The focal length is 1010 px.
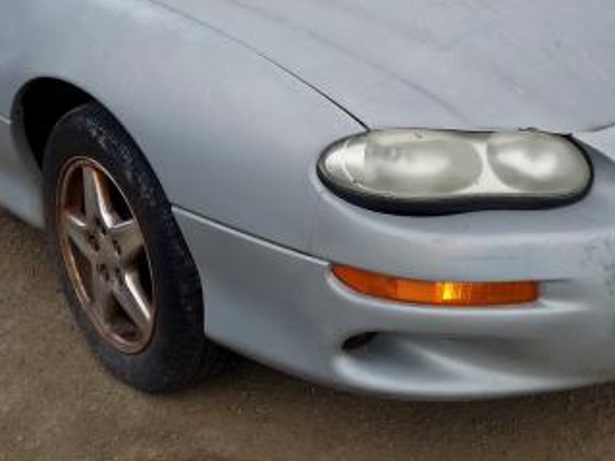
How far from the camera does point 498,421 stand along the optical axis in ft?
7.22

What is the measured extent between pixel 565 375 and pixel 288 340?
19.9 inches

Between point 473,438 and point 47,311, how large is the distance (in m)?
1.25

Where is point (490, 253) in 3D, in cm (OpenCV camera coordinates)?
(31, 4, 170)

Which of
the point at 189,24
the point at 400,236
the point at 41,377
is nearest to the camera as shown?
the point at 400,236

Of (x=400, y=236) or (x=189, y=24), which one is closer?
(x=400, y=236)

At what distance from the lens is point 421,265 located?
170 centimetres

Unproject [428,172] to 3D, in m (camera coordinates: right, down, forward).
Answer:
(0.21, -0.10, 1.73)

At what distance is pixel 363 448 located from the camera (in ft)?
7.08

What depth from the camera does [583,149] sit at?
5.81ft

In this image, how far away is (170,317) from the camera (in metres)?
2.14

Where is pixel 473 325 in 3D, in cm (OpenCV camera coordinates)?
(28, 16, 174)

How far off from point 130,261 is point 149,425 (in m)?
0.36

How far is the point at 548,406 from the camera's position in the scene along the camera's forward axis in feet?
7.33

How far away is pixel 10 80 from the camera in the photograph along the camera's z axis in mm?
2409

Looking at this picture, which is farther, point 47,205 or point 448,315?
point 47,205

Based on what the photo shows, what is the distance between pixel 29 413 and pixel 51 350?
0.28m

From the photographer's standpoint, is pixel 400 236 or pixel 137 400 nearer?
pixel 400 236

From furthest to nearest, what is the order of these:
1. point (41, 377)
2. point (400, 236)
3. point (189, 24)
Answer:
point (41, 377), point (189, 24), point (400, 236)

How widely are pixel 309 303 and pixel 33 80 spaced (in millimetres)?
939

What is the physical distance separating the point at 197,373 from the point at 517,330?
0.80 metres

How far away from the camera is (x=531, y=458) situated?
2091mm

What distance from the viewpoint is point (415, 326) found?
1761 mm
